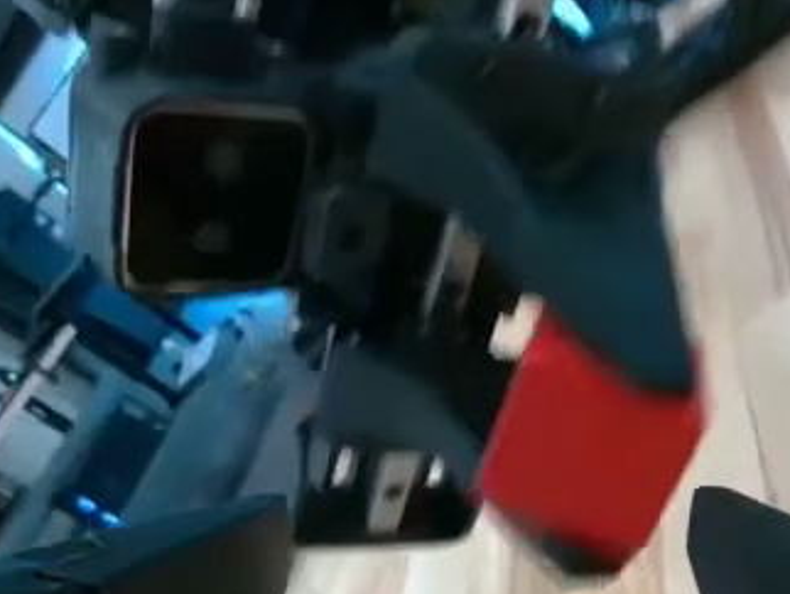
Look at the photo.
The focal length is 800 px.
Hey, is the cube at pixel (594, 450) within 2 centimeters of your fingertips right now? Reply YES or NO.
NO

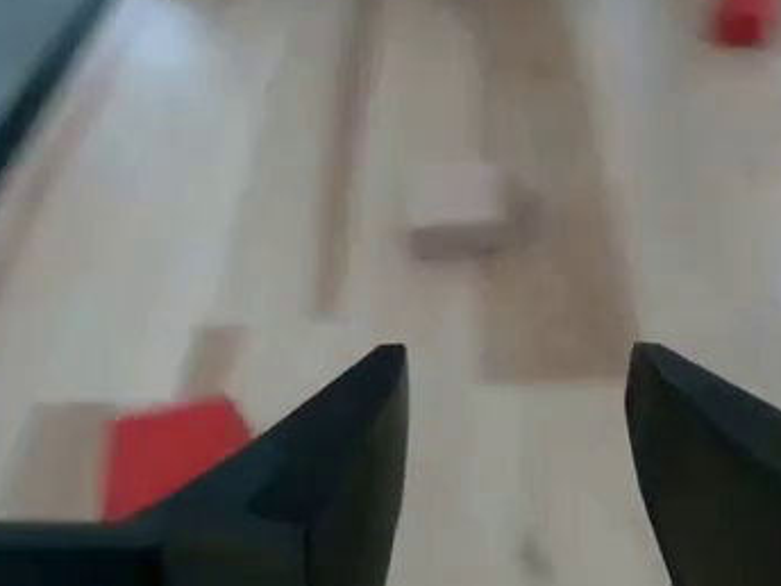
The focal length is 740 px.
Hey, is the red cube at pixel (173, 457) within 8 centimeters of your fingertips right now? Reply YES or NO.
NO

